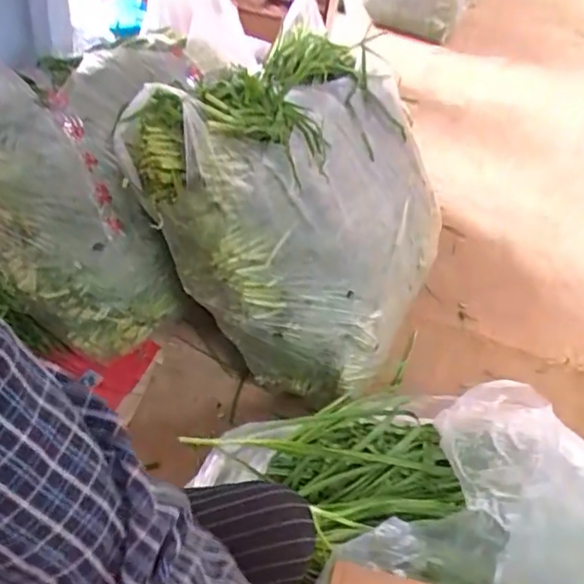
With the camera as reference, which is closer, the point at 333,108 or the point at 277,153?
the point at 277,153

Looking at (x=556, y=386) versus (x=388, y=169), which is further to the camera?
(x=556, y=386)

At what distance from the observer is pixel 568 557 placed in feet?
2.22

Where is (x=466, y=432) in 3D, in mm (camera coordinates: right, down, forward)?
(246, 198, 793)

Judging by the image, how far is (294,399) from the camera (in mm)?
1085

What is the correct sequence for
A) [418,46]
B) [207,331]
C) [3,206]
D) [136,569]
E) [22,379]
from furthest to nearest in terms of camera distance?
[418,46], [207,331], [3,206], [136,569], [22,379]

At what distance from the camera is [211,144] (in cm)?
79.1

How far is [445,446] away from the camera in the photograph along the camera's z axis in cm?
80.8

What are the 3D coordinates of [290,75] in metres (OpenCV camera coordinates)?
(-0.002, -0.375, 0.973)

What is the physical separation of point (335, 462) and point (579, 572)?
32.7 cm

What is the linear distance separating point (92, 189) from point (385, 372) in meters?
0.67

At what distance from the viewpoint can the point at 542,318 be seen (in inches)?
57.96

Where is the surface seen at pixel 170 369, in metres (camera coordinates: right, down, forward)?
(-0.244, 0.155, 1.128)

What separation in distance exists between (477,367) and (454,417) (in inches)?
20.47

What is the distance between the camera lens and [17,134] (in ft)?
2.77

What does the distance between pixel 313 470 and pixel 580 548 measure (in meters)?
0.35

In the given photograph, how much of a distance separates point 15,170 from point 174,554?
28.13 inches

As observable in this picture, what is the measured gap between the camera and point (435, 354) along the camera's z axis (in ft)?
4.46

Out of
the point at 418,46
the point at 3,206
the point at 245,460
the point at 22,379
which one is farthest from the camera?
the point at 418,46

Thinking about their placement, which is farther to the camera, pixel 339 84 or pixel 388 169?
pixel 388 169

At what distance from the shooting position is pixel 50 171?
0.88m

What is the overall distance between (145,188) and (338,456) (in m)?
0.50

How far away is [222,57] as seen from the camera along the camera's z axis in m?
1.05
